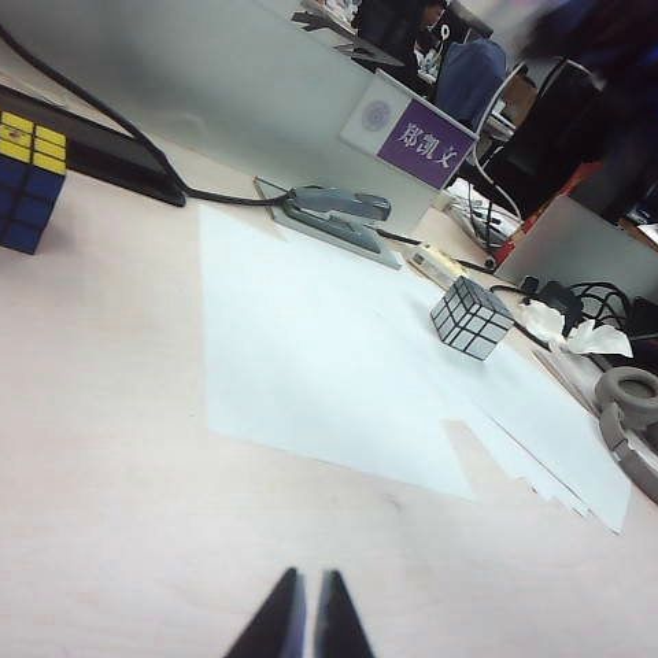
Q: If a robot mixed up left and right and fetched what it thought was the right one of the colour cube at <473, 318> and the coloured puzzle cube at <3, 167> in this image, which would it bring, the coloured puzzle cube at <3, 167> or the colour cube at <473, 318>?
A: The coloured puzzle cube.
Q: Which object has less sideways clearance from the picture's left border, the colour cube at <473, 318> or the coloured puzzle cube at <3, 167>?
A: The coloured puzzle cube.
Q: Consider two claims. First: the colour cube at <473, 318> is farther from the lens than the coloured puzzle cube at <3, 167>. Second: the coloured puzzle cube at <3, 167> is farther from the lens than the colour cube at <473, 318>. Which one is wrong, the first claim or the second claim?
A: The second claim.
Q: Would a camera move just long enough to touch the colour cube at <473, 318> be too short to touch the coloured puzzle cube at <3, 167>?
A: No.
